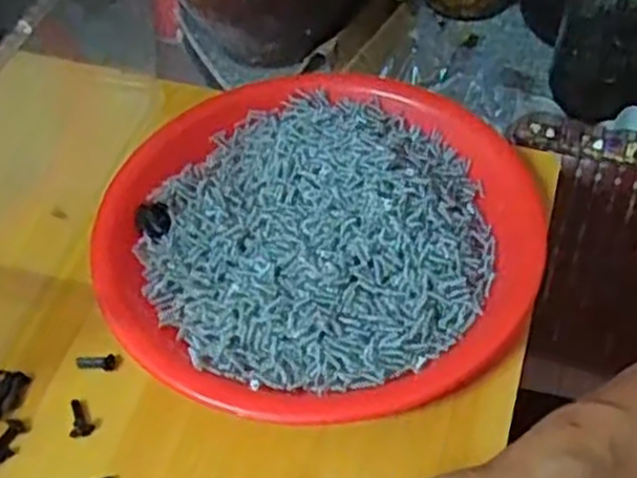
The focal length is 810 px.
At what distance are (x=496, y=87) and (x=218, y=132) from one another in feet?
2.103

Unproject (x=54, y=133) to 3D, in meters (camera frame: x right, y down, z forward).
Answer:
(-0.164, -0.065, 0.508)

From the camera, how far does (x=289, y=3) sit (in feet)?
3.552

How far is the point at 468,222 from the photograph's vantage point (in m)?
0.432

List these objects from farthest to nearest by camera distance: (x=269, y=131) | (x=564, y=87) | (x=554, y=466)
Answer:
(x=564, y=87)
(x=269, y=131)
(x=554, y=466)

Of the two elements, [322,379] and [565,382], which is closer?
[322,379]

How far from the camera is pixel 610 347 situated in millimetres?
897

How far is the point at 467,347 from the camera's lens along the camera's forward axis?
383 mm

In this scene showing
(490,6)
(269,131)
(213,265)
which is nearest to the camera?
(213,265)

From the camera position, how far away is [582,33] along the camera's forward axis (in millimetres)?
1092

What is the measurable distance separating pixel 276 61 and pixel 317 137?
0.738m

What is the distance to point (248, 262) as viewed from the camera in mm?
413

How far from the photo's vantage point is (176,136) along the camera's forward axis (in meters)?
0.473

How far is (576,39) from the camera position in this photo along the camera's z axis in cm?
110.4

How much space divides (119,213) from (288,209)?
0.294 feet

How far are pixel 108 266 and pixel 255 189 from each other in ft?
0.297

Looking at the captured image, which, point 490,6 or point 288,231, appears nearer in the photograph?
point 288,231

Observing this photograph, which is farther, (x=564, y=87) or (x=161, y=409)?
(x=564, y=87)

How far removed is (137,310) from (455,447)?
6.54 inches

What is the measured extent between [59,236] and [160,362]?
0.413ft

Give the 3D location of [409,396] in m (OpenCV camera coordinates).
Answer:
(0.041, 0.071, 0.364)

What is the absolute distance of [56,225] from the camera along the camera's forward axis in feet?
1.528

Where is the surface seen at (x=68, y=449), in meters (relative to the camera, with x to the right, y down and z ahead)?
(-0.114, 0.096, 0.373)
